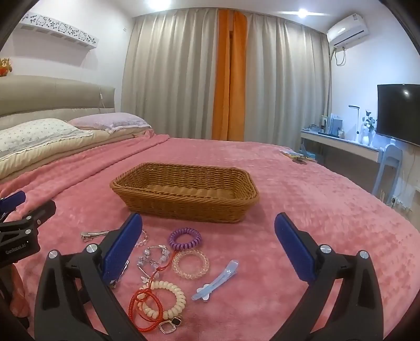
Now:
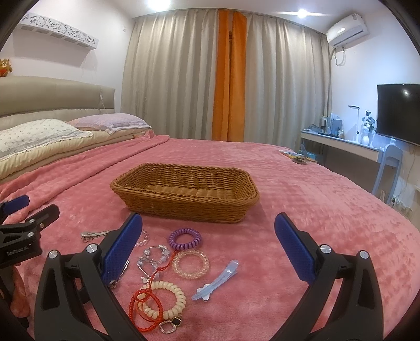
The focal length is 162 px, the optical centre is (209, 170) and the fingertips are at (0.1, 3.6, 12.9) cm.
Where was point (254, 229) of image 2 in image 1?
[254, 229]
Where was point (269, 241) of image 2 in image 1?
[268, 241]
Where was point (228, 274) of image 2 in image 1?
[228, 274]
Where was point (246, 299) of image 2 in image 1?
[245, 299]
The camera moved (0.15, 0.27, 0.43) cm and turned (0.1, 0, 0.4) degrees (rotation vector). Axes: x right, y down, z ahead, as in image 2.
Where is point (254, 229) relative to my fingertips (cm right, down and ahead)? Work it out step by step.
Match in image 1: (254, 229)
Lens distortion: small
With the camera's turn undone = (254, 229) rotated by (-0.1, 0, -0.4) degrees = (254, 229)
Parallax in x = 254 - 254 = 0 px, too small to triangulate
Depth by eye ≈ 27.4 cm
Right of the camera ≈ 8.2 cm
Down from the camera ≈ 10.7 cm
Offset = (right, down, depth) - fingertips = (8.2, 10.7, 27.4) - (0.1, 3.6, 12.9) = (8.1, 7.1, 14.5) cm
If I closed now, would that point be between the fingertips? no
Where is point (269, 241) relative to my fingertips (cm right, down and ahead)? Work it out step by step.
Match in image 1: (268, 241)
Lens distortion: too large to triangulate
Depth by eye ≈ 23.9 cm
Right of the camera ≈ 10.1 cm
Down from the camera ≈ 11.9 cm
Offset = (right, down, depth) - fingertips = (10.1, 11.9, 23.9) - (0.1, 3.6, 12.9) = (10.0, 8.3, 11.0) cm
If I closed now, would that point be between the fingertips? no
